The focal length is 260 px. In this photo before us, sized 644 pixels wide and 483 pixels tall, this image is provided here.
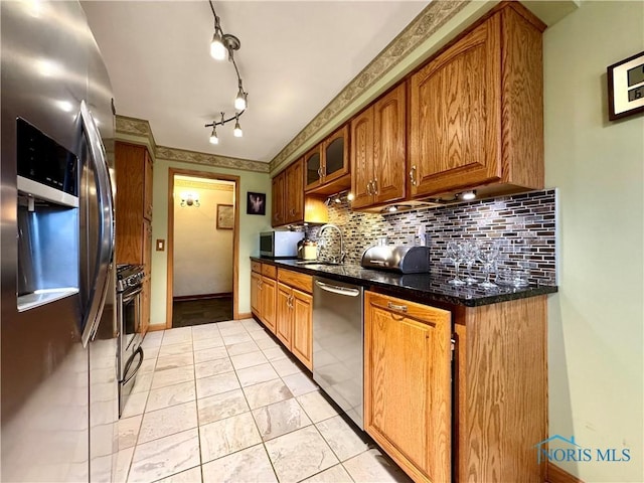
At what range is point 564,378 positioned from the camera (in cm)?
118

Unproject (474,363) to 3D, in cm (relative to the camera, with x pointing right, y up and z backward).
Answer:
(56, -45, -96)

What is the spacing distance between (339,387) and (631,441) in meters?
1.27

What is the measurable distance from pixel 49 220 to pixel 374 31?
1731 millimetres

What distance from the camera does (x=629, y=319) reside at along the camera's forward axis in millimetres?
1019

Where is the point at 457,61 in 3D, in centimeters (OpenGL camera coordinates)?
(67, 89, -129)

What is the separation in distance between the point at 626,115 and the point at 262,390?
2.46 meters

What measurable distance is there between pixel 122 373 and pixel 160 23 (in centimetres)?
211

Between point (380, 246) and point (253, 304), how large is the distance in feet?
7.97

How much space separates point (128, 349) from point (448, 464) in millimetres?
2099

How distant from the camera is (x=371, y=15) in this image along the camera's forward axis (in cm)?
139

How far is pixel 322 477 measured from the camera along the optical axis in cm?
122

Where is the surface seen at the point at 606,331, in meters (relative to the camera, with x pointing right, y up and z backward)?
(1.17, -0.37, -1.07)

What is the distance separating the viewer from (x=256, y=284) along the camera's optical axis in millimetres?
3574

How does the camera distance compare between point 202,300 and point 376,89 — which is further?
point 202,300

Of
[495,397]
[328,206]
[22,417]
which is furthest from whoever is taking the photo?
[328,206]

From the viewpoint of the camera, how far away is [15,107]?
1.62 ft

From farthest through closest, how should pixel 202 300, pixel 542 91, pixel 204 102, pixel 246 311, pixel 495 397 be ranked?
pixel 202 300, pixel 246 311, pixel 204 102, pixel 542 91, pixel 495 397

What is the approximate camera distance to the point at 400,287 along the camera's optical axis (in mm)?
1172

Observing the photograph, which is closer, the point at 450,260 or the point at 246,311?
the point at 450,260

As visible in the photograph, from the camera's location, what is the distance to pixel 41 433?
548 mm

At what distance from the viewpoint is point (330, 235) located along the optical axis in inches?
120

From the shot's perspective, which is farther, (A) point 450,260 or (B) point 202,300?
(B) point 202,300
